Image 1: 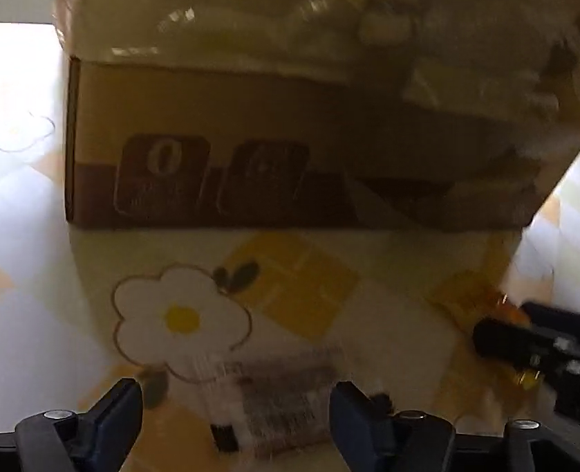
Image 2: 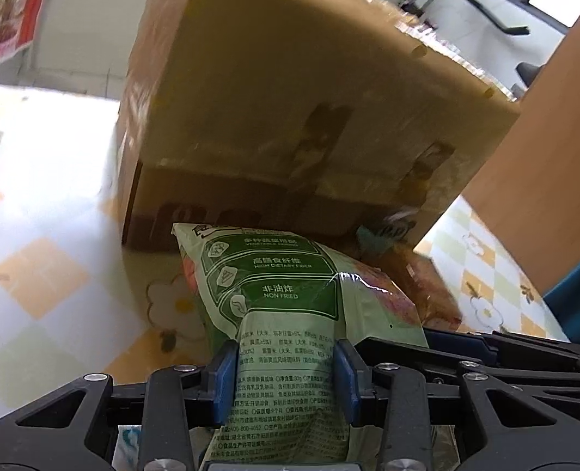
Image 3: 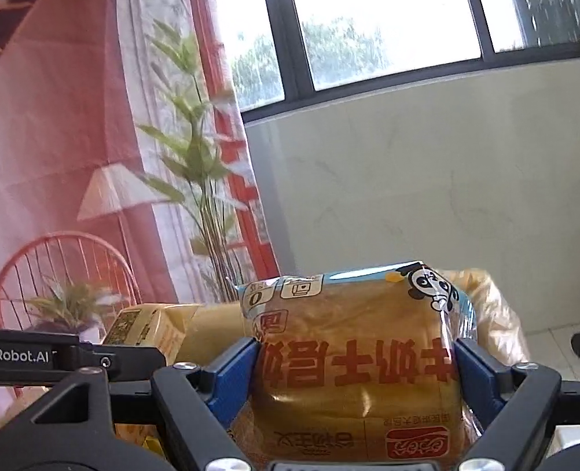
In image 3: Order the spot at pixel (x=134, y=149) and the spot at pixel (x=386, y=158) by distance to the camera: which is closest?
spot at pixel (x=134, y=149)
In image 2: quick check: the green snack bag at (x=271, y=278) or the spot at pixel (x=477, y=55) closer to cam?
green snack bag at (x=271, y=278)
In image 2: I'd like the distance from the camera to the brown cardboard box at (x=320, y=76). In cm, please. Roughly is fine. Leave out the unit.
23
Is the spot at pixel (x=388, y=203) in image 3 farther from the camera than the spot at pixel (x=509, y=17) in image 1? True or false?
True
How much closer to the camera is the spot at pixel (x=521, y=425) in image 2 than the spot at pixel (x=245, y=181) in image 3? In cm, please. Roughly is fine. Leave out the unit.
130
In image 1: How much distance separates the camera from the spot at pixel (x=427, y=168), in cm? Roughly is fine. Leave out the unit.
25
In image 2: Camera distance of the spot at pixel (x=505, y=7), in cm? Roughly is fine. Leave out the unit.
121
